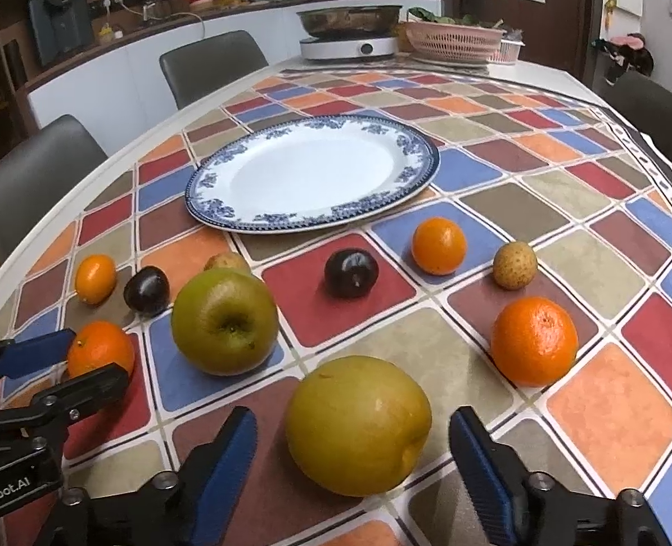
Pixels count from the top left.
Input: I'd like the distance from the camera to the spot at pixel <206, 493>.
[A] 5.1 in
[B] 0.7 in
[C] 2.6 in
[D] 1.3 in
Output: [C] 2.6 in
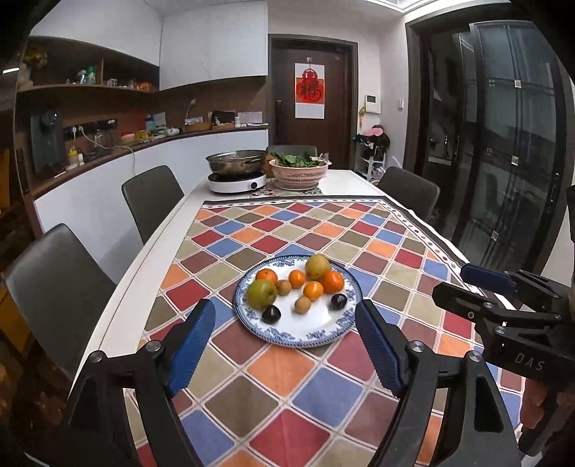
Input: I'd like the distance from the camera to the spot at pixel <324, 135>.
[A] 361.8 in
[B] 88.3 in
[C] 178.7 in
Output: [B] 88.3 in
